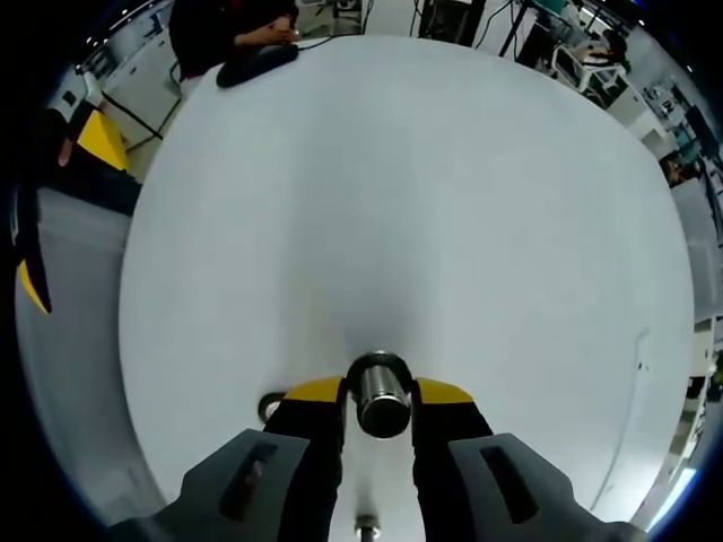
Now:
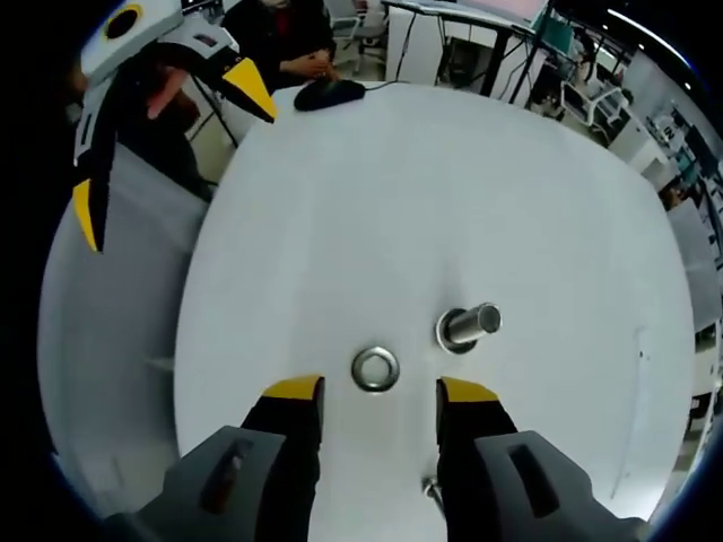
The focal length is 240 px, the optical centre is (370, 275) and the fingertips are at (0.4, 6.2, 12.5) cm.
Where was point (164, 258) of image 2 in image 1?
[101, 272]
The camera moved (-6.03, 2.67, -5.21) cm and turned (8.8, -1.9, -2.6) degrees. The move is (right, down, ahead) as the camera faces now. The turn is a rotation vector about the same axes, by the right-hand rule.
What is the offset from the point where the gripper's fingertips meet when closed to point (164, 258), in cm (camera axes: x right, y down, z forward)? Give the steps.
In image 1: (101, 272)
Lens distortion: too large to triangulate
Depth ≈ 18.5 cm
Right of the camera ≈ -21.9 cm
Down from the camera ≈ -1.9 cm
Offset = (right, down, depth) - fingertips = (-21.9, -1.9, 18.5) - (0.4, 6.2, 12.5) = (-22.3, -8.1, 6.0) cm
If I closed now, would that point be between the fingertips? no
